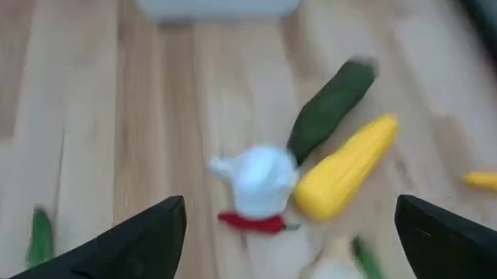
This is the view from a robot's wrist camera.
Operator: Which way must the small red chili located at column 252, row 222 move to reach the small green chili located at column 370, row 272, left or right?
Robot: Right.
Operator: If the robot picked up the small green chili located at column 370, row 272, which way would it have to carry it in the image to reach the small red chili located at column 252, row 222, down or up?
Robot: Up.
